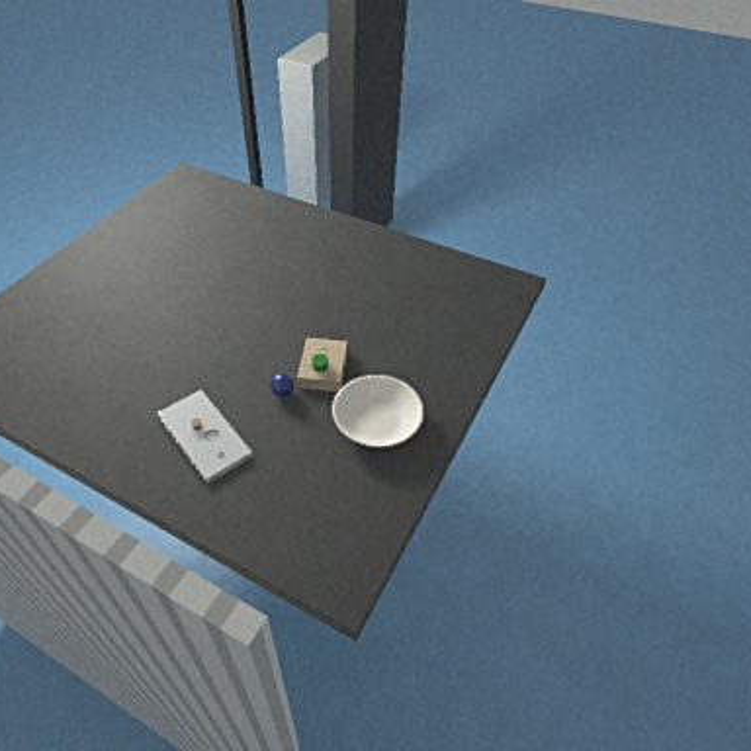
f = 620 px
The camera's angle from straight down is 42°.
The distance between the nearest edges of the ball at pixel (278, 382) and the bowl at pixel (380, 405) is 7.5cm.
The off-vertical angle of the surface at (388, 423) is 89°.
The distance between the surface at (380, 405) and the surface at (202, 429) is 28.5cm.
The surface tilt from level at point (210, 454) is 1°.
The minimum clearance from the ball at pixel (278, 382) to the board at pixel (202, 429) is 8.9cm.
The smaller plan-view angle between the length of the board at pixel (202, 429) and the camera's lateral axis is 50°.
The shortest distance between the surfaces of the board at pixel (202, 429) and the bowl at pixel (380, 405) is 13.5cm.
